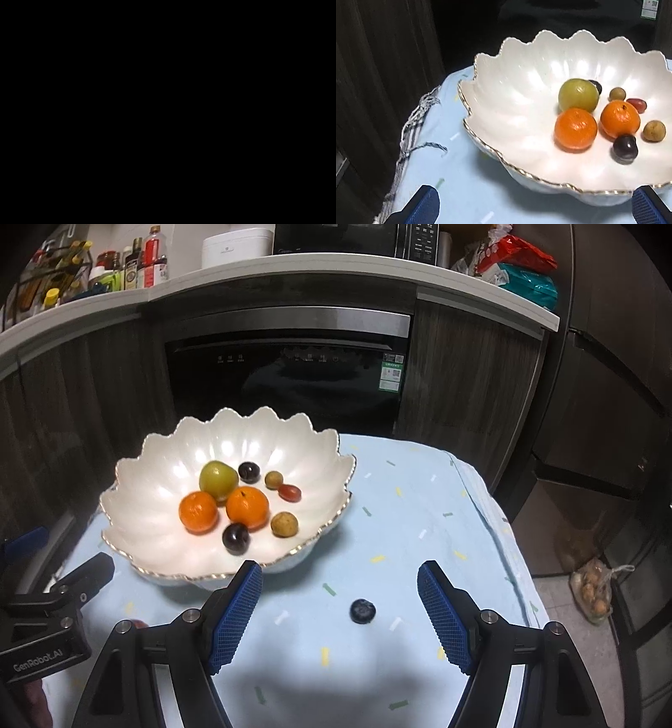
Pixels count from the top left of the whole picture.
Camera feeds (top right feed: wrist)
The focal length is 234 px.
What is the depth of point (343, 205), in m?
0.300
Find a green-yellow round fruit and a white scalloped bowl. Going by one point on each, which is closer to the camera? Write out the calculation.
Green-yellow round fruit: at (578, 94), depth ~ 25.6 cm
White scalloped bowl: at (500, 90), depth ~ 28.9 cm
Comparison: 25.6 < 28.9
Closer: green-yellow round fruit
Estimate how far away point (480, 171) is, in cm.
23.3
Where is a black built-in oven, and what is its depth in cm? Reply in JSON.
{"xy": [544, 2], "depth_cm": 50.9}
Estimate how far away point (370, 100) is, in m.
0.392
